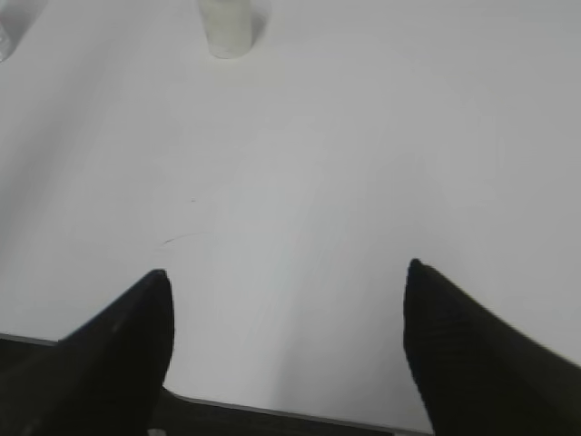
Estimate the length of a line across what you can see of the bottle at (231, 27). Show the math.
Physical size ~ 5.4 cm
Opposite edges: (205, 29), (252, 27)
Size in pixels = sqrt((252 - 205)**2 + (29 - 27)**2) = 47 px
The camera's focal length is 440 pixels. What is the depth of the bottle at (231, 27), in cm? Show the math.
Depth = focal length * physical size / size in pixels = 440 * 5.4 / 47 = 50.6 cm
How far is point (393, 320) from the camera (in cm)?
34.5
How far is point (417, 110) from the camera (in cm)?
47.5
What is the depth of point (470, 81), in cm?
49.9
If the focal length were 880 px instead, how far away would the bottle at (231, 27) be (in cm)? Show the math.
Depth = focal length * physical size / size in pixels = 880 * 5.4 / 47 = 101.1 cm
